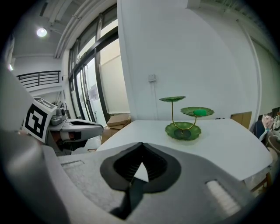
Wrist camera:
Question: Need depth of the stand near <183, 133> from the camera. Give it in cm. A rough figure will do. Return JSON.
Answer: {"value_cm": 41}

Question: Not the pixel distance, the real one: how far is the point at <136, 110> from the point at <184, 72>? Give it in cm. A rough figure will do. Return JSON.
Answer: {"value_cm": 74}

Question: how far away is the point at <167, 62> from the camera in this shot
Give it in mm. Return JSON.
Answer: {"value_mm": 616}

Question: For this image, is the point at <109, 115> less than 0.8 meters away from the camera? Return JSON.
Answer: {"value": false}

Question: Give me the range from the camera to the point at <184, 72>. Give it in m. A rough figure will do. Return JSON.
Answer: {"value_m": 0.59}

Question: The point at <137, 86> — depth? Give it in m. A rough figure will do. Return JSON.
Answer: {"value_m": 0.81}

